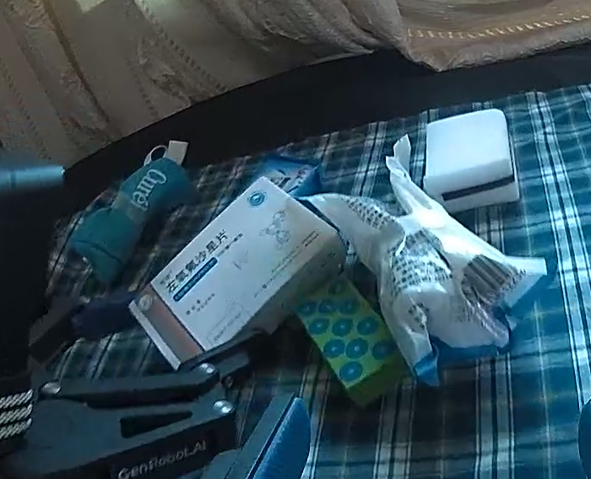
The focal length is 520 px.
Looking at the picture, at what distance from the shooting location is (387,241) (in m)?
0.21

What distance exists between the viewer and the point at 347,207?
0.24m

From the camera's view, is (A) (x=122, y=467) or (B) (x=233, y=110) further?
(B) (x=233, y=110)

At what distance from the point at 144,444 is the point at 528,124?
0.929 feet

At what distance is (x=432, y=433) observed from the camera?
180mm

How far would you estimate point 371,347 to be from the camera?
0.20 m

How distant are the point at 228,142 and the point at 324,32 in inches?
5.08

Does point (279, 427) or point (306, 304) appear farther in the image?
point (306, 304)

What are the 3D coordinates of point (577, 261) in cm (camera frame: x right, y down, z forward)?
(12.3, 0.9, 20.5)

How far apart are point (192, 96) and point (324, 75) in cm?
16.0

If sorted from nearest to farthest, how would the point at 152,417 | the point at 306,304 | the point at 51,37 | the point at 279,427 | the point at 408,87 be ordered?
the point at 279,427 < the point at 152,417 < the point at 306,304 < the point at 408,87 < the point at 51,37

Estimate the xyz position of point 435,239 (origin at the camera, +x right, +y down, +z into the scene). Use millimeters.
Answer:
(53, 0, 195)

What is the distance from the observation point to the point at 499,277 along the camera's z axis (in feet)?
0.56

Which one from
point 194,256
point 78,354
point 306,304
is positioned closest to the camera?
point 306,304

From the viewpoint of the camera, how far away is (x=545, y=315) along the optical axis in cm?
19.3

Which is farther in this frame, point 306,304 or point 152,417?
point 306,304

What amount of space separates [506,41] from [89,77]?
0.44 meters

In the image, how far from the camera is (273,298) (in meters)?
0.24

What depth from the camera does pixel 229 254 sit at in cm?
26.2

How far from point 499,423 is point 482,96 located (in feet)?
0.84

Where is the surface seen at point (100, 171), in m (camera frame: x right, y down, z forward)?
(-0.223, -0.076, 0.556)

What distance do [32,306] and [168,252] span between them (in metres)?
0.23

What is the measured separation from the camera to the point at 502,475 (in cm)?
15.4
